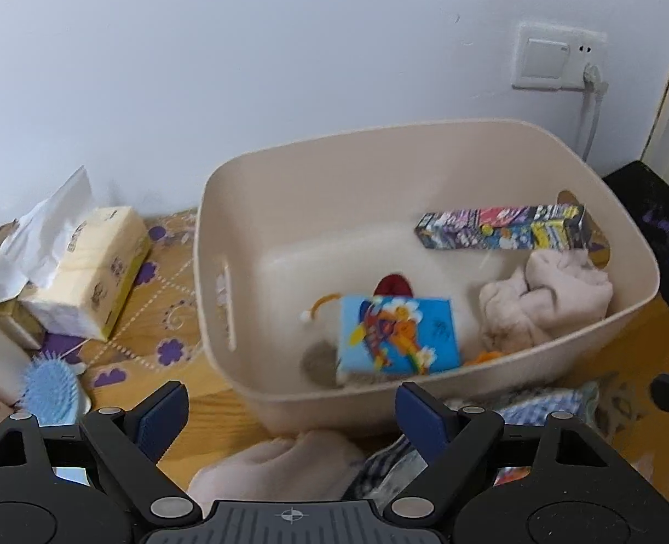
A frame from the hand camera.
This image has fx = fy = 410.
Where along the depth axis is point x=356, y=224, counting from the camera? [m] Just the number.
0.357
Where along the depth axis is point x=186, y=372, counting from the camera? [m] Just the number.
0.319
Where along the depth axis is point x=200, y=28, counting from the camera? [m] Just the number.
0.320
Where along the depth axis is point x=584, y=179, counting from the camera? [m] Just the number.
0.291
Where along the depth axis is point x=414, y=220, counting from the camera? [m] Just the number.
0.360
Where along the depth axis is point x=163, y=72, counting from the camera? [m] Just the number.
0.338
